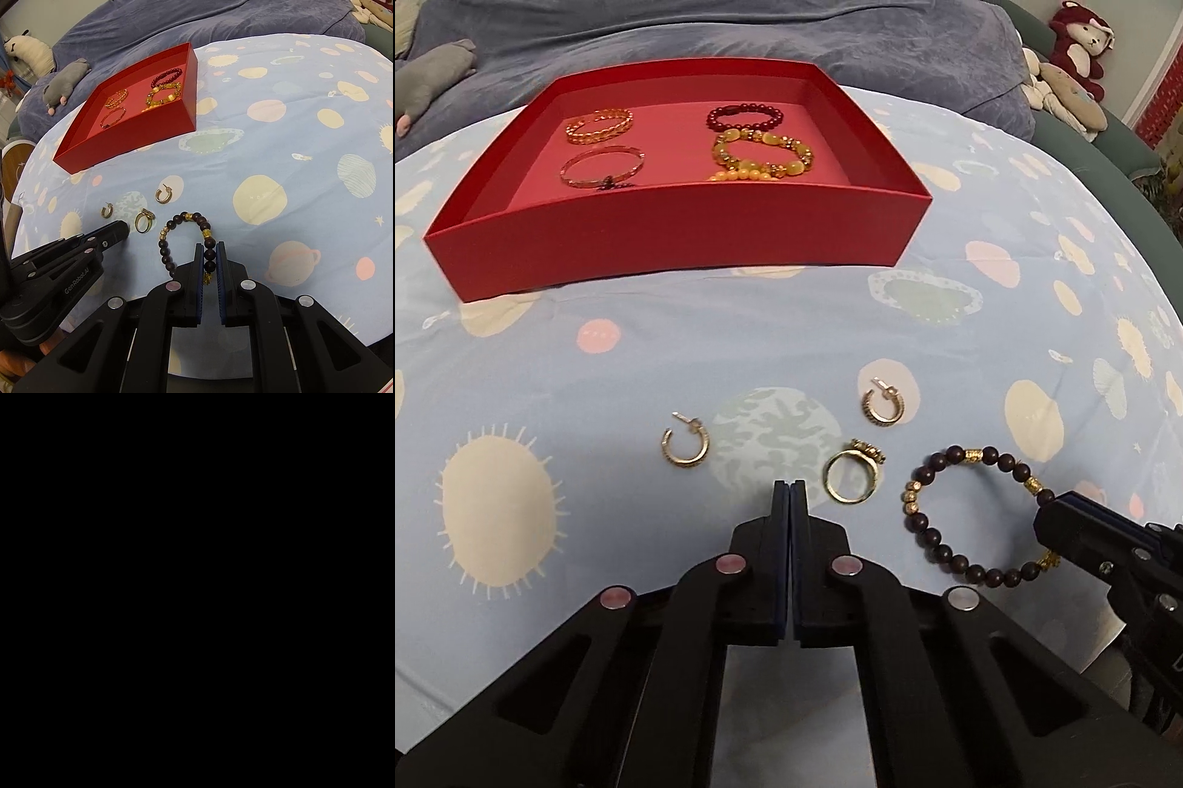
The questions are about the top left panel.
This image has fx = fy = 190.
Q: Distance to point (293, 126) exceeds distance to point (311, 217) by how much (centimeters)? Just the number.
A: 4.3
Q: How far is point (128, 208) beyond point (257, 227) as seen from the camera (centimeters)? Just the number.
A: 5.6
Q: Find the depth of the space-print blue tablecloth near (299, 151). I need it in centimeters. Just the number.
A: 15.7
Q: Assess if point (82, 251) is at a larger distance from the camera than point (245, 51). (yes/no)
A: No.
Q: How far back from the lens is point (225, 175) (centimeters)? Just the number.
A: 17.4
